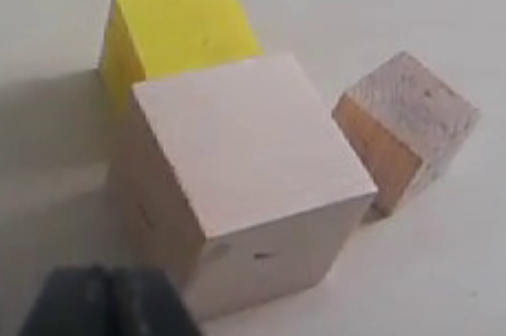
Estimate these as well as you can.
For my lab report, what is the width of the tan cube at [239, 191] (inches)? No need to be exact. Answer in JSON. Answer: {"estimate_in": 4}
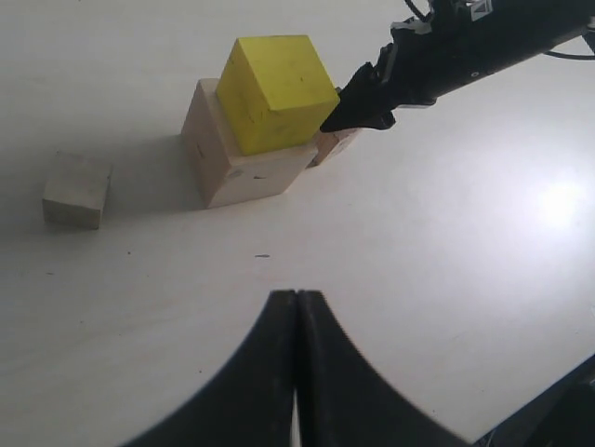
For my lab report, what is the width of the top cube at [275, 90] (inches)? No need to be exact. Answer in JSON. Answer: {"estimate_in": 3}
